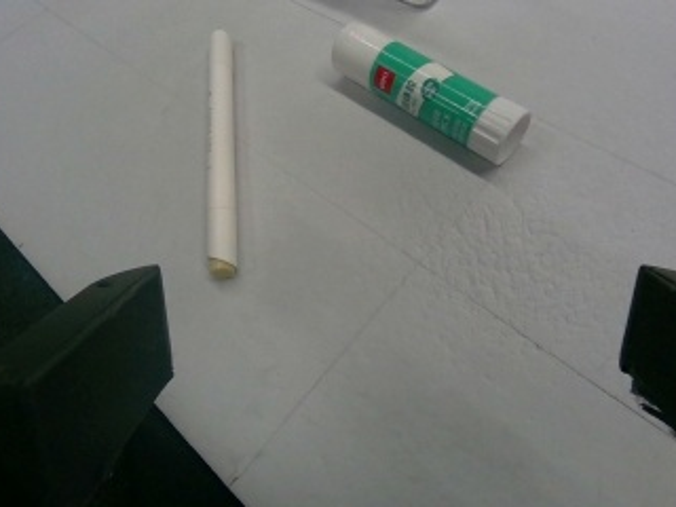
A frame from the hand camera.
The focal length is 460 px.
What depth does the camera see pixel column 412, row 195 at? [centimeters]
20.1 cm or so.
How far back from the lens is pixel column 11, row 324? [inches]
Looks like 8.3 in.
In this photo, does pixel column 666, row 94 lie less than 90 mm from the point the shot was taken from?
No
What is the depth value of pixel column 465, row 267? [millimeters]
183 mm.
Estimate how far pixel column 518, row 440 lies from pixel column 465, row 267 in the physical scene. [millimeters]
Around 66 mm, point to point.
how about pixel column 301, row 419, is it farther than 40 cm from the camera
No
